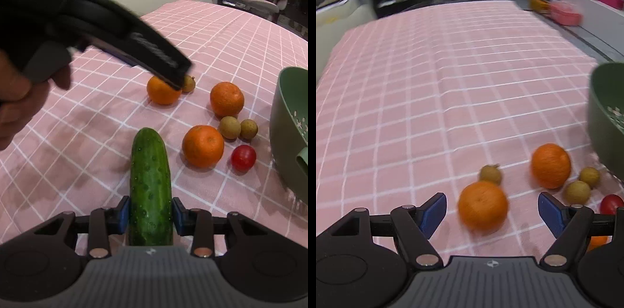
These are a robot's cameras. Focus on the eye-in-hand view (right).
- width of the orange seen at (483,207) in scene: 4.7 cm
